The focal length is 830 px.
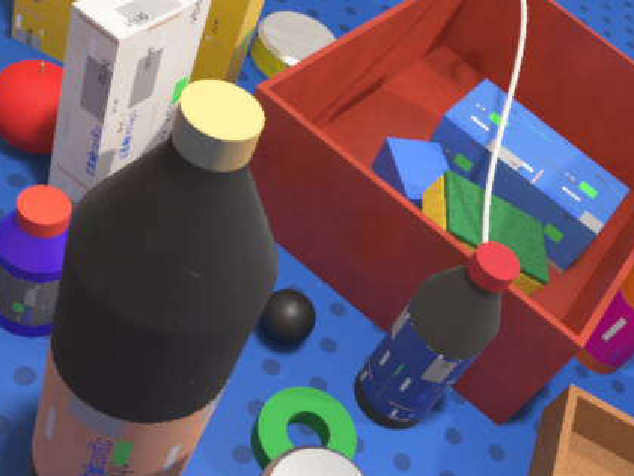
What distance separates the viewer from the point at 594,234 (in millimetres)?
735

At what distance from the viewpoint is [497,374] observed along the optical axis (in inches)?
24.27

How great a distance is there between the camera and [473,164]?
0.776m

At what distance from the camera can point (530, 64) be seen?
2.983ft

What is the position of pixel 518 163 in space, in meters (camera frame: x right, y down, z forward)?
(0.187, -0.069, 0.759)

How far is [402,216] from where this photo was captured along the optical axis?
1.951 ft

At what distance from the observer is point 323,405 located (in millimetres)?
581

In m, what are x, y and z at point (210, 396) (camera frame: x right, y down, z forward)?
(-0.050, 0.075, 0.390)

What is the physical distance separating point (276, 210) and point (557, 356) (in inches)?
9.77

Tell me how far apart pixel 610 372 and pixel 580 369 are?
1.20 inches

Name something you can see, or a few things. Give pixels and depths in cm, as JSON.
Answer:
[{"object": "bottle", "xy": [435, 338], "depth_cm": 52.7}, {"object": "box", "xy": [530, 170], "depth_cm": 75.8}]

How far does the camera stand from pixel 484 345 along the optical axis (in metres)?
0.532

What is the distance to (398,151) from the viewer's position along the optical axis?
75.2 centimetres
